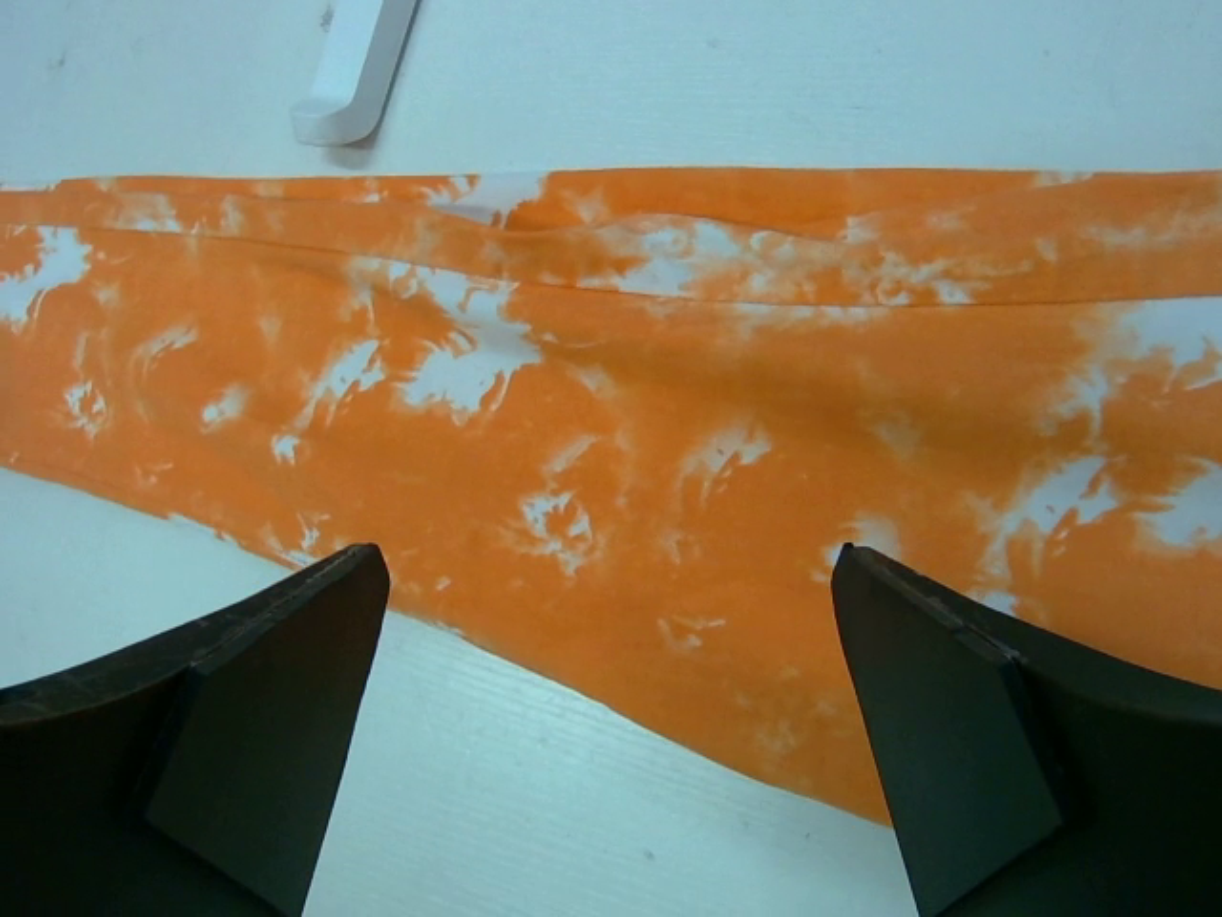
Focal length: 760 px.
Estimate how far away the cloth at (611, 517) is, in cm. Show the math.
Physical span ≈ 21.5 cm
Edges: (611, 172), (611, 705)
Span in pixels = 705 − 172 = 533 px
Distance = focal length × physical span / span in pixels = 760 × 21.5 / 533 = 30.7 cm
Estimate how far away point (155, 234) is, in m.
0.383
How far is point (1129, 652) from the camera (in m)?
0.232
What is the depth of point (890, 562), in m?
0.126
